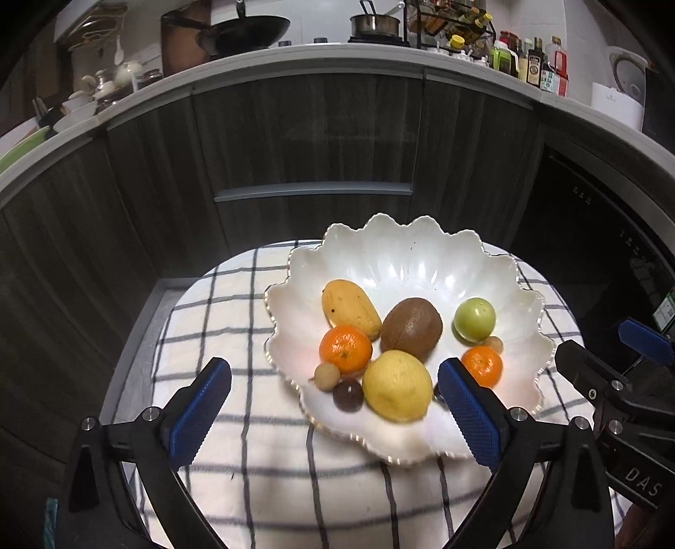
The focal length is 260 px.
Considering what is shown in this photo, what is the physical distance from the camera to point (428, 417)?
206 millimetres

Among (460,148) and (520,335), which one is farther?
(460,148)

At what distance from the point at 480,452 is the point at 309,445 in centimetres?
17.4

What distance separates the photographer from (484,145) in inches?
22.45

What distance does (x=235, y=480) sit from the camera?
17.0cm

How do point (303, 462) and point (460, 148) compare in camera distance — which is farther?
point (460, 148)

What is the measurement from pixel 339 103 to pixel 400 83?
0.535ft

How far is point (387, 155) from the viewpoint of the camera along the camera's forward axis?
2.041 feet

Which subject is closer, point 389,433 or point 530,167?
point 389,433

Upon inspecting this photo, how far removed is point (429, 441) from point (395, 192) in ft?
2.17

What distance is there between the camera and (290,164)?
642mm

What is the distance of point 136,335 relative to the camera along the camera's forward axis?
0.78 meters

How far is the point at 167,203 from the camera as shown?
690mm

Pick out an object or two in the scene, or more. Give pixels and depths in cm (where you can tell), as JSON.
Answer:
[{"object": "dark plum", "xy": [348, 395], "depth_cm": 20.0}, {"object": "checked cloth", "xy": [253, 464], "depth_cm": 18.2}, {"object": "wok", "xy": [244, 31]}, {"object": "green fruit", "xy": [474, 319], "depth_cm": 23.7}, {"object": "white scalloped bowl", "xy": [422, 258], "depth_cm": 33.0}, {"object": "kiwi", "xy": [411, 327], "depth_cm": 22.4}]

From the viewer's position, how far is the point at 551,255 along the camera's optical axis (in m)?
0.56

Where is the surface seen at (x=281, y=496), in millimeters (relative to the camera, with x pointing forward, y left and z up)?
(163, 45, -176)

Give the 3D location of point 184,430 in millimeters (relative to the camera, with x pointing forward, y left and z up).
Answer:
(65, 49, -47)

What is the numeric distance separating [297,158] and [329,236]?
442 millimetres
